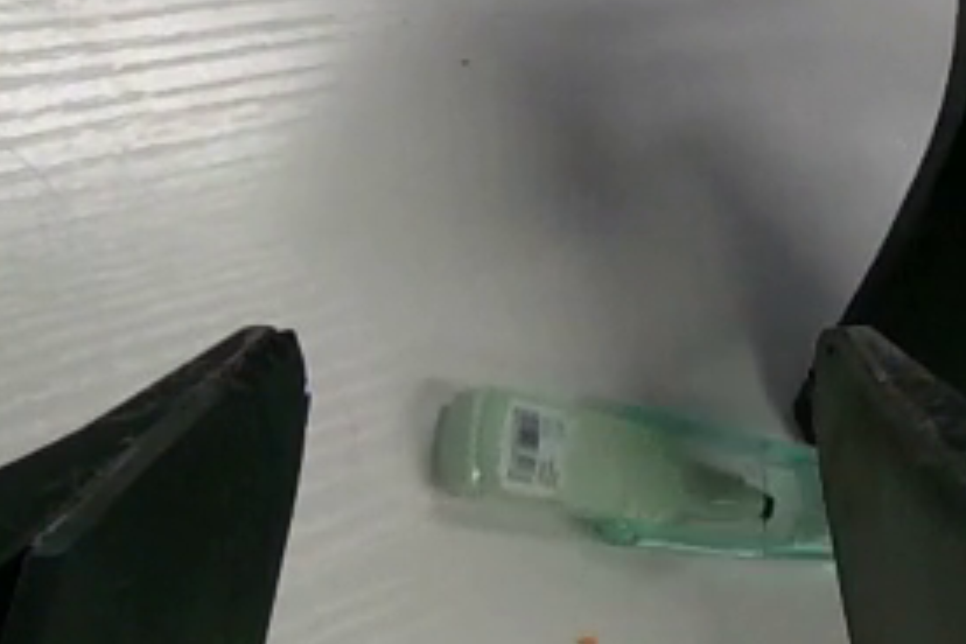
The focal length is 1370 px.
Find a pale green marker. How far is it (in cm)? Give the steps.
Position in the image: (649, 477)
Opposite edges: (627, 544), (644, 412)
Span in the image = sqrt((644 - 627)**2 + (544 - 412)**2) = 133 px
True span ~ 2.6 cm
Distance from the camera = focal length * true span / span in the image = 1370 * 2.6 / 133 = 26.8 cm
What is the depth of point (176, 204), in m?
0.230
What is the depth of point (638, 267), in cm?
29.0
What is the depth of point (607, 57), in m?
0.300
